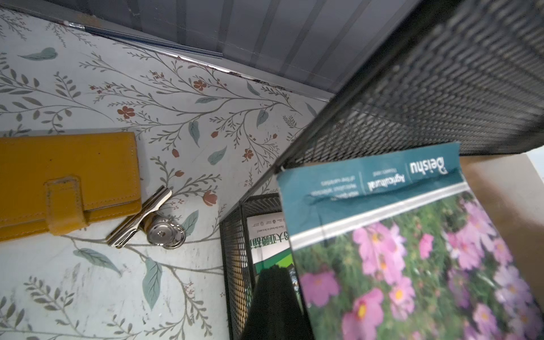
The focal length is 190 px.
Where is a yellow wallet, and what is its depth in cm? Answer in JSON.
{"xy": [70, 178], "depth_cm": 16.0}
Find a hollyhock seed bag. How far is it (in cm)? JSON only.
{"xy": [405, 266], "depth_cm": 8.7}
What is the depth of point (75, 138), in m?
0.17
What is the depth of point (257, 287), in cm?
7.8
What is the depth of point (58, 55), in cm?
20.3
